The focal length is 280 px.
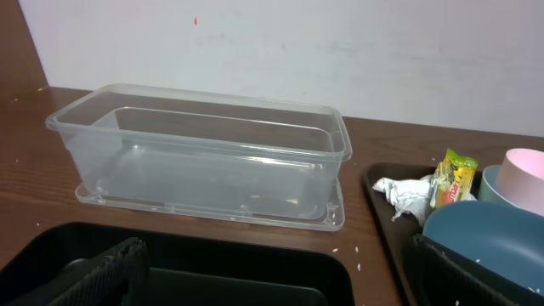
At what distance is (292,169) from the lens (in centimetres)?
29.4

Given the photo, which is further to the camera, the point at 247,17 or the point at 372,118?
the point at 372,118

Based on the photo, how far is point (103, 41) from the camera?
1.861 feet

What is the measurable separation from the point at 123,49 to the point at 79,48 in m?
0.098

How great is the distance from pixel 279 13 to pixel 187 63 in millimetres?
215

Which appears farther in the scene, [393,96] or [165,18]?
[393,96]

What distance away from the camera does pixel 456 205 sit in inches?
11.86

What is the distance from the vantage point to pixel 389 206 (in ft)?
1.190

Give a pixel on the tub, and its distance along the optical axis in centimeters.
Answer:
(212,178), 30.9 centimeters

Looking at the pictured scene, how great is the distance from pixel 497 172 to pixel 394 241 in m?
0.176

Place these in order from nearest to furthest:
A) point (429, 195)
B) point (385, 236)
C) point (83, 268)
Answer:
point (83, 268) → point (385, 236) → point (429, 195)

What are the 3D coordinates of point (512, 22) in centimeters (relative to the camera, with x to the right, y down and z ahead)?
(44.3, -24.4, 50.7)

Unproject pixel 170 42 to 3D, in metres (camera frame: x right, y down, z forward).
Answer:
(-0.211, -0.228, 0.559)

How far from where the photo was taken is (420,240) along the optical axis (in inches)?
3.40

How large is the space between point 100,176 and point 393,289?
342 millimetres

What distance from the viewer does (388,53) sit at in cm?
54.7

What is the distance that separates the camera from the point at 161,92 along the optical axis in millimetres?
390

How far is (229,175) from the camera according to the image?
1.001 ft
